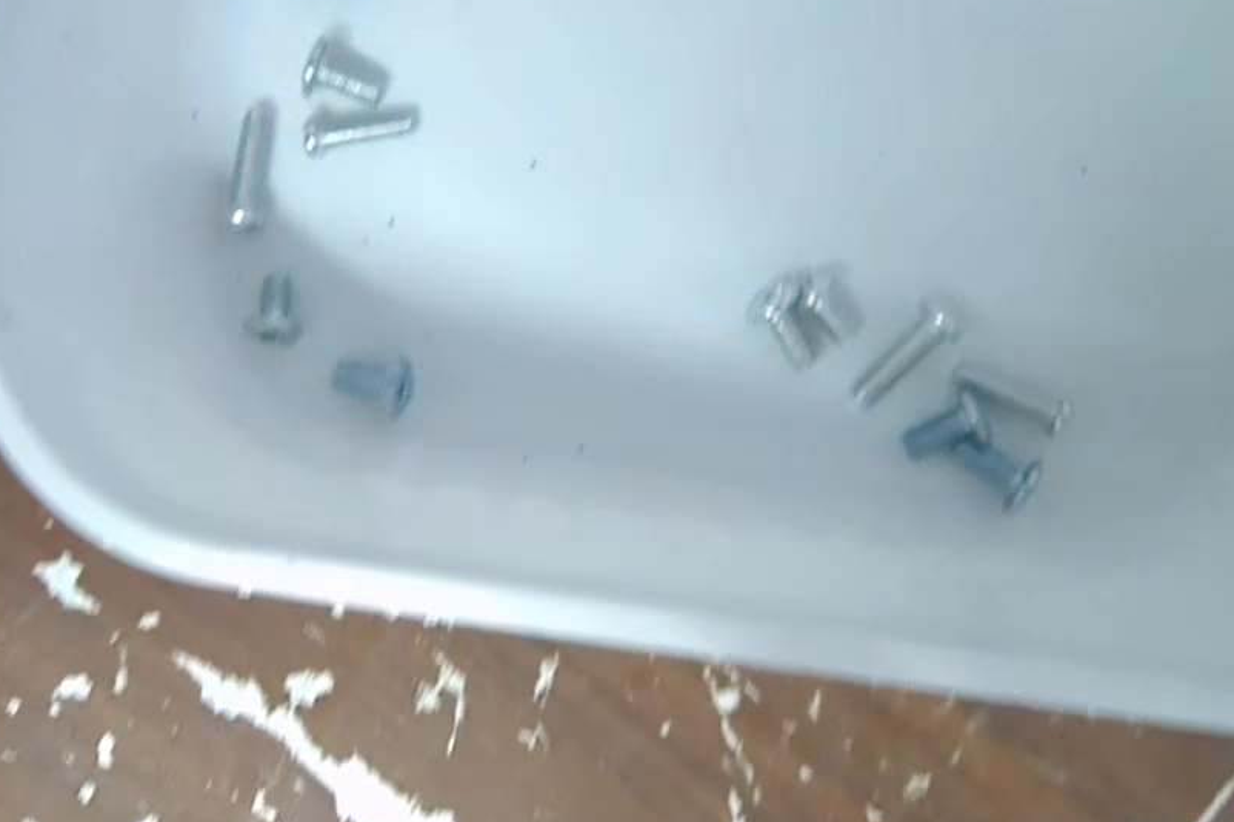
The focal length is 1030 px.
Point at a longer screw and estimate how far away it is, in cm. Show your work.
Position in the image: (937, 327)
Edge pixels: (862, 407), (949, 309)
Size in pixels = sqrt((949 - 862)**2 + (407 - 309)**2) = 131 px
True size ~ 2.5 cm
Distance from the camera = focal length * true size / size in pixels = 1030 * 2.5 / 131 = 19.7 cm
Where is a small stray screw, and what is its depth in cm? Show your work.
Position in the image: (342, 128)
Edge pixels: (303, 136), (419, 111)
Size in pixels = sqrt((419 - 303)**2 + (136 - 111)**2) = 119 px
True size ~ 2.5 cm
Distance from the camera = focal length * true size / size in pixels = 1030 * 2.5 / 119 = 21.6 cm
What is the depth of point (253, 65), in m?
0.22
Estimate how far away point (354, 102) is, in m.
0.21
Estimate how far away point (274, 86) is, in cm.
21.6
